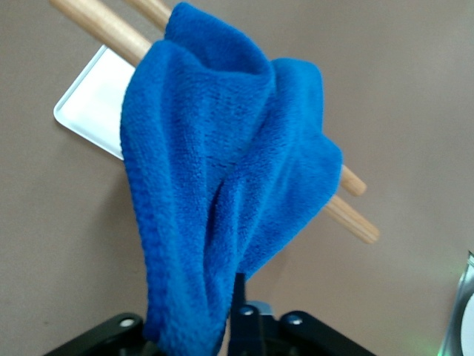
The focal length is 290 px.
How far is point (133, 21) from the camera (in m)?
0.267
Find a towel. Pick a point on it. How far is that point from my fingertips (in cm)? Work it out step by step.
Where the fingertips would meet: pixel (221, 289), depth ≈ 16.4 cm
Towel: pixel (215, 170), depth ≈ 13.7 cm
Forward = object depth - fingertip depth = 13.7 - 16.4 = -2.7 cm
Right of the fingertips ≈ -0.1 cm
Down from the fingertips ≈ -6.7 cm
Total distance = sqrt(forward^2 + right^2 + down^2) = sqrt((-2.7)^2 + (-0.1)^2 + (-6.7)^2) = 7.2 cm
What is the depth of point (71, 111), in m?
0.239
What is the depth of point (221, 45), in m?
0.157
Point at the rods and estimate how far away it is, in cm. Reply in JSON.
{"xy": [100, 27], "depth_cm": 12.9}
